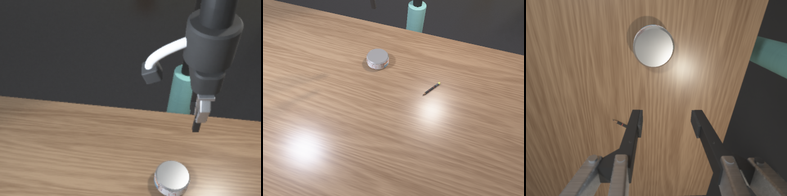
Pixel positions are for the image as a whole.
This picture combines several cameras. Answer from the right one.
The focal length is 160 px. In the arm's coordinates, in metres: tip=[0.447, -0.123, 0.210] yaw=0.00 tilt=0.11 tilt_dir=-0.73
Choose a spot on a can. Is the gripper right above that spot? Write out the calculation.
Can: pixel (653, 46)
Spot straight below the gripper: (651, 52)
Offset right in the image: about 0.004 m
Offset up in the image: about 0.014 m
Image right, in the arm's axes = (cos(yaw), sin(yaw)) = (cos(0.00), sin(0.00)) = (1.000, 0.000)
Image up, in the arm's axes = (-sin(yaw), cos(yaw)) = (0.000, 1.000)
Move = offset right * image right + offset up * image up = 0.004 * (1.000, 0.000) + 0.014 * (0.000, 1.000) = (0.004, 0.014) m
Goal = tip + move = (0.447, -0.123) + (0.004, 0.014) = (0.451, -0.109) m
Distance to move = sqrt(0.004^2 + 0.014^2) = 0.015 m
Lined up (within 0.02 m)? 0.015 < 0.02, so yes
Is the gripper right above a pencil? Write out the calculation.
Pencil: pixel (620, 123)
Spot straight below the gripper: (651, 52)
Offset right in the image: about -0.086 m
Offset up in the image: about -0.200 m
Image right, in the arm's axes = (cos(yaw), sin(yaw)) = (cos(0.00), sin(0.00)) = (1.000, 0.000)
Image up, in the arm's axes = (-sin(yaw), cos(yaw)) = (0.000, 1.000)
Move = offset right * image right + offset up * image up = -0.086 * (1.000, 0.000) + (-0.200) * (0.000, 1.000) = (-0.086, -0.200) m
Goal = tip + move = (0.447, -0.123) + (-0.086, -0.200) = (0.361, -0.323) m
Distance to move = sqrt((-0.086)^2 + (-0.200)^2) = 0.218 m
Lined up (within 0.02 m)? 0.218 >= 0.02, so no
